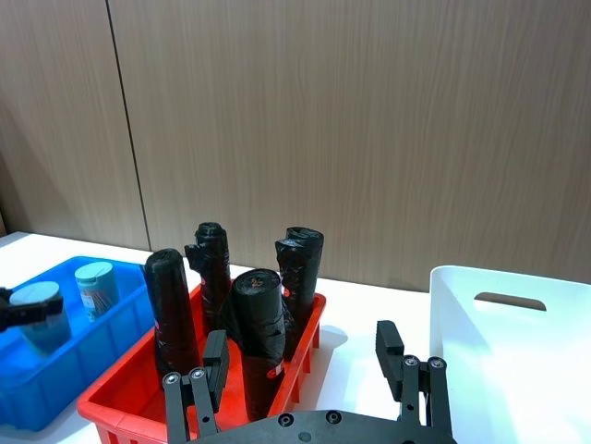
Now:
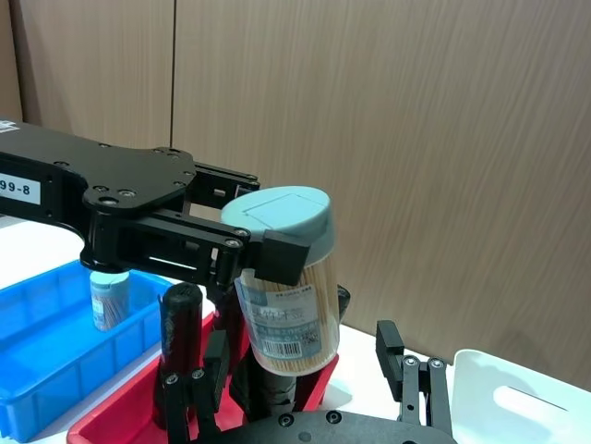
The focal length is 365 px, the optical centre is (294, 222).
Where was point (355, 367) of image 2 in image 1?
[347, 313]
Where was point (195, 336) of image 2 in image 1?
[183, 299]
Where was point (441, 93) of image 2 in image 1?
[376, 37]
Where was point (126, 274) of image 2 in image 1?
[110, 265]
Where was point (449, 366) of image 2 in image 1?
[434, 296]
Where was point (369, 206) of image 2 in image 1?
[332, 160]
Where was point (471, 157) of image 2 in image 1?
[415, 92]
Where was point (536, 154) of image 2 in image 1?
[473, 77]
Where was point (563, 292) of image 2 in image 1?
[521, 202]
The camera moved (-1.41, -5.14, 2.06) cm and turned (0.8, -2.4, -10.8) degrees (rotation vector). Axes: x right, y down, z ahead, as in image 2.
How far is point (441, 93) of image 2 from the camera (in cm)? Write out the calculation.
Match in image 1: (376, 37)
Lens distortion: small
Without the rotation = (376, 37) rotated by (-0.8, 2.4, 10.8) degrees = (425, 61)
Parallax in y = 61 − 93 = -32 px
Pixels from centre = 61 − 222 = -161 px
Depth = (focal length × move down − pixels from centre × move ahead) / parallax = (365 × (-5.14) − (-161) × 2.06) / (-32) = (-1876.1 − (-331.66)) / (-32) = -1544.44 / (-32) = 48.3 cm
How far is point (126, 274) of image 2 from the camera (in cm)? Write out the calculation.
Match in image 1: (110, 265)
Lens distortion: small
Without the rotation = (110, 265) rotated by (-0.8, 2.4, 10.8) degrees = (123, 236)
Parallax in y = 236 − 274 = -38 px
Pixels from centre = 236 − 222 = 14 px
Depth = (focal length × move down − pixels from centre × move ahead) / parallax = (365 × (-5.14) − 14 × 2.06) / (-38) = (-1876.1 − 28.84) / (-38) = -1904.94 / (-38) = 50.1 cm
